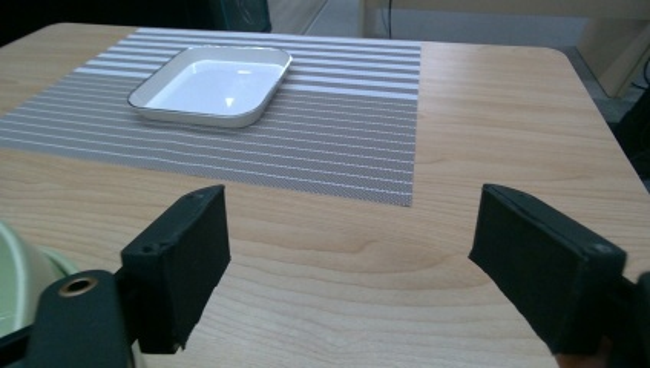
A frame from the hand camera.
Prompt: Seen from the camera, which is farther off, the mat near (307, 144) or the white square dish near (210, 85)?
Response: the white square dish

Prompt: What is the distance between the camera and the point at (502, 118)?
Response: 32.6cm

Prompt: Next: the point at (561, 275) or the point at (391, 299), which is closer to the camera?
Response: the point at (561, 275)

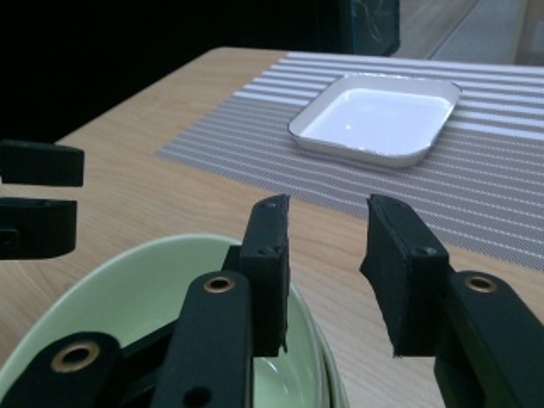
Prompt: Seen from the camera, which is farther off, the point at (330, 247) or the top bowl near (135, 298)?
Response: the point at (330, 247)

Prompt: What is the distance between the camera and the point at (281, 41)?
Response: 146.3cm

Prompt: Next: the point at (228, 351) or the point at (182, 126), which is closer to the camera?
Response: the point at (228, 351)

